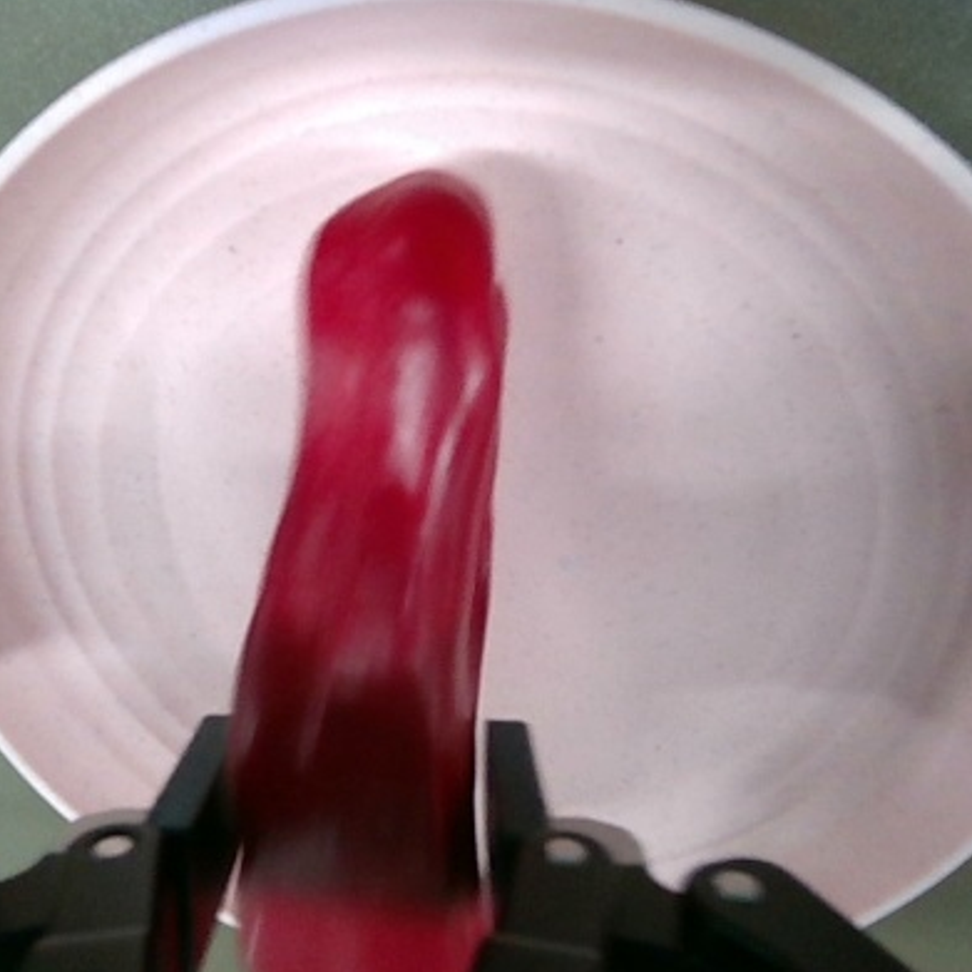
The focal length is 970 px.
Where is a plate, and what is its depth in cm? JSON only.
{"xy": [809, 570], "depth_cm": 16.9}
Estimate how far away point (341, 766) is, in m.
0.122
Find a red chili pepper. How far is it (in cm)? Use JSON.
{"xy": [351, 751], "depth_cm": 12.2}
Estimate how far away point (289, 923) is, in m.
0.130
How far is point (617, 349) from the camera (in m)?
0.155
